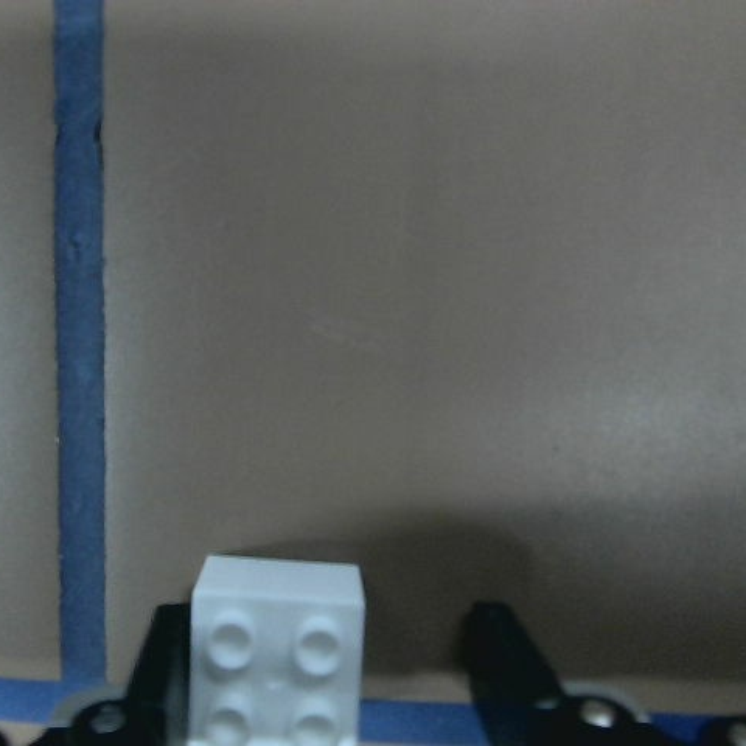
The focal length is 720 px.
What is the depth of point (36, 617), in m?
0.158
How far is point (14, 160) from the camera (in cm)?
14.8
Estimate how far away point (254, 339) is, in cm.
14.9
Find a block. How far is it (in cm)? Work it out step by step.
Position in the image: (275, 622)
Opposite edges: (192, 650), (361, 654)
Span in pixels = √((361 − 192)² + (654 − 650)²) = 169 px
Actual span ≈ 3.1 cm
Depth = focal length × actual span / span in pixels = 720 × 3.1 / 169 = 13.2 cm
